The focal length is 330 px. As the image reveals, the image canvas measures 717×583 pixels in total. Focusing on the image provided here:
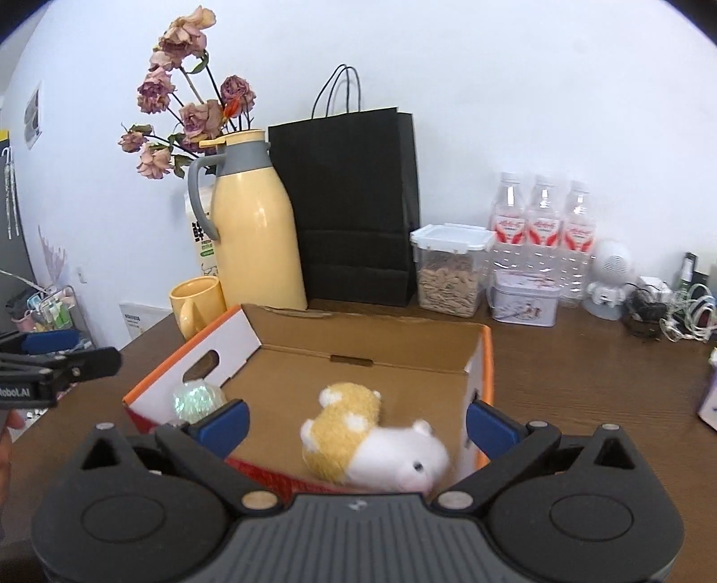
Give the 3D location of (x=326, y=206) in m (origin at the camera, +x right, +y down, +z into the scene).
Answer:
(-0.058, -0.201, 0.547)

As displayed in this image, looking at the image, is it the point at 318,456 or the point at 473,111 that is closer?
the point at 318,456

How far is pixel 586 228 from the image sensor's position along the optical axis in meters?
0.447

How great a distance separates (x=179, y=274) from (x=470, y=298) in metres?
0.857

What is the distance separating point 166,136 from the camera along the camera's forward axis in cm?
71.0

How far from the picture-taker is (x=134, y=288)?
3.505 feet

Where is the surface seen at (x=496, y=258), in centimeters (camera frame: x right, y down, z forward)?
(23.4, -11.1, 52.9)

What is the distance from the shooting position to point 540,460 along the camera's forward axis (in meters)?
0.071

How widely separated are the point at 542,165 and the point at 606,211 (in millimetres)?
147

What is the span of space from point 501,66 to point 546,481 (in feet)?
2.045

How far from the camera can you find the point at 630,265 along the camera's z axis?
43.0cm

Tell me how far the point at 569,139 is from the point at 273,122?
585 mm

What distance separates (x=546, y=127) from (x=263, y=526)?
63.3 cm

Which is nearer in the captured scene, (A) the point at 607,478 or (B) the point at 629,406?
(A) the point at 607,478

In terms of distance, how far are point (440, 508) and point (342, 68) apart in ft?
2.258

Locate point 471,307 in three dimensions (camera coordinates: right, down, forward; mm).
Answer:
(177, -25, 508)

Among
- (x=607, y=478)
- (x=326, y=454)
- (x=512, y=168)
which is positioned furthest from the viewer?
(x=512, y=168)

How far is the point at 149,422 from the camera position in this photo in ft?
0.822

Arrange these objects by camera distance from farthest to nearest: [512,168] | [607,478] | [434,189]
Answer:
1. [434,189]
2. [512,168]
3. [607,478]

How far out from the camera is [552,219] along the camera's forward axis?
18.58 inches

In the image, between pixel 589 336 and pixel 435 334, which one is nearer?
pixel 435 334

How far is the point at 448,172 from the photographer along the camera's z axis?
54.3cm

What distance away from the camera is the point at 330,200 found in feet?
1.771
